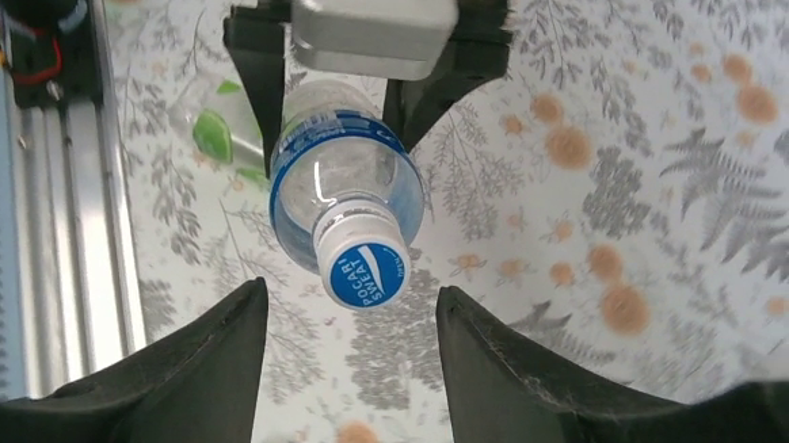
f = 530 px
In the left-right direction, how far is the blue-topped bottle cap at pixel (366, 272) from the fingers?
0.4cm right
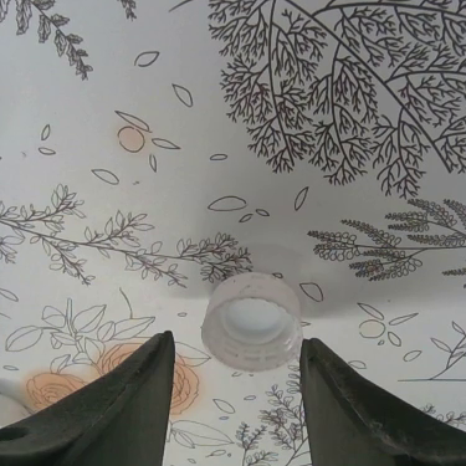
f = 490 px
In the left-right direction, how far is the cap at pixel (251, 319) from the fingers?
0.5cm right
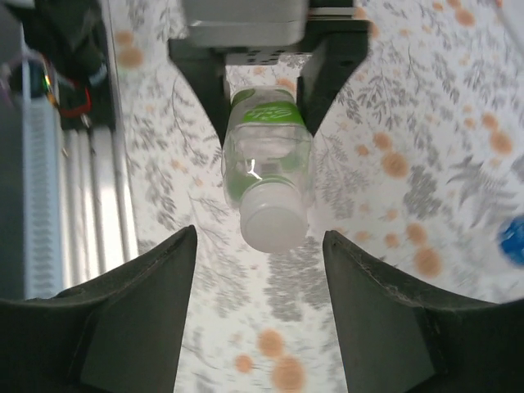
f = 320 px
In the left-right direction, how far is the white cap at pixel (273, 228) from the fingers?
0.6cm right
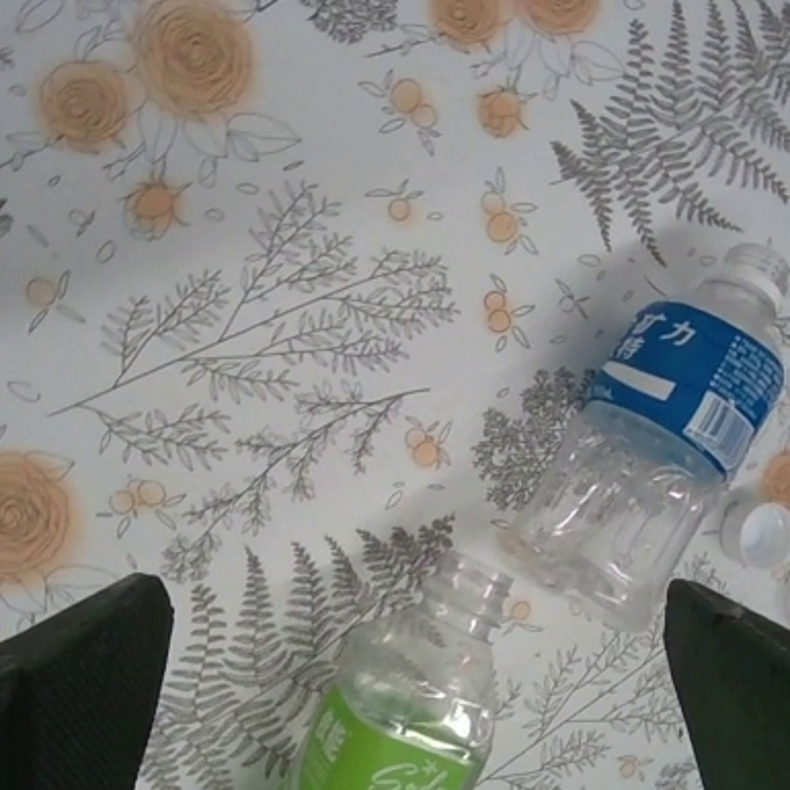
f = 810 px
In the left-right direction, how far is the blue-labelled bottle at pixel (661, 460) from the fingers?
8.9cm right
